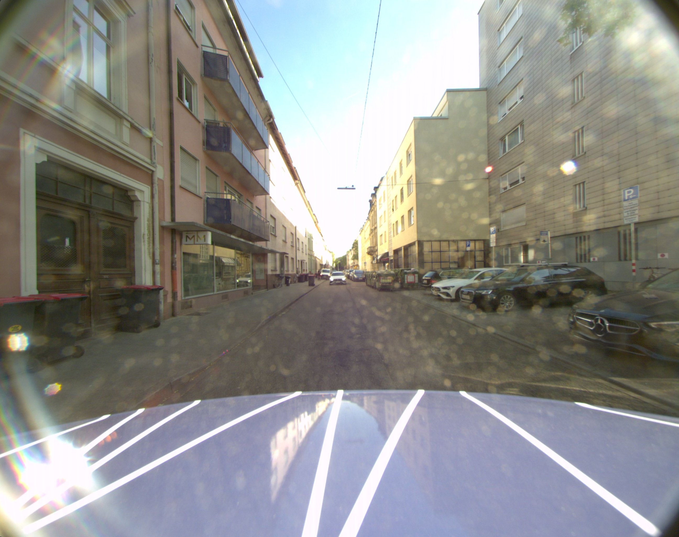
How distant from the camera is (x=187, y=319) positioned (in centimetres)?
760

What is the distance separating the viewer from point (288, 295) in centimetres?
1440

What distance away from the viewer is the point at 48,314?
337 centimetres

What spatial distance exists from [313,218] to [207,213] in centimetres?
4028

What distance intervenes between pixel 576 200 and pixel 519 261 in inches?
202

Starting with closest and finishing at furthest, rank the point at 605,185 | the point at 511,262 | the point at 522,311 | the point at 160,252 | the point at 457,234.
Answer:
the point at 160,252 < the point at 522,311 < the point at 605,185 < the point at 511,262 < the point at 457,234

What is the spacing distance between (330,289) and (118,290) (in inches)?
595

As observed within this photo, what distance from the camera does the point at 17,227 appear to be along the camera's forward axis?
3750mm

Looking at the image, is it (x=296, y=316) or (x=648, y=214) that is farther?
(x=648, y=214)

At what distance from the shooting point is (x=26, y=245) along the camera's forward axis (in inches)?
152

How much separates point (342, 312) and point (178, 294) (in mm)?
5526

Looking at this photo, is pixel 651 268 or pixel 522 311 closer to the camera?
pixel 522 311

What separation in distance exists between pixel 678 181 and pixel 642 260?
10.0 ft

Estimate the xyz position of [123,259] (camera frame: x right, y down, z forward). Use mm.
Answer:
(-5330, -287, 5853)

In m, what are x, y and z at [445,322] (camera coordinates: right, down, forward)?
(3.25, 1.58, 7.41)

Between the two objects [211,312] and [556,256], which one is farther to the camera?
[556,256]

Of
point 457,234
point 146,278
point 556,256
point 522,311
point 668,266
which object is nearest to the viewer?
point 146,278

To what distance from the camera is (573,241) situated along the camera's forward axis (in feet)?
41.7

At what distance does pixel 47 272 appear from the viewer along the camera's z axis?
4348 mm

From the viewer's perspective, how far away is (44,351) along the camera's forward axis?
11.3 ft

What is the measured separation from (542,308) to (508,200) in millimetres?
11906

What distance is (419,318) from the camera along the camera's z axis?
8.06 meters

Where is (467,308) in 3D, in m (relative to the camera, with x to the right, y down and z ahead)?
(5.01, 1.45, 9.40)
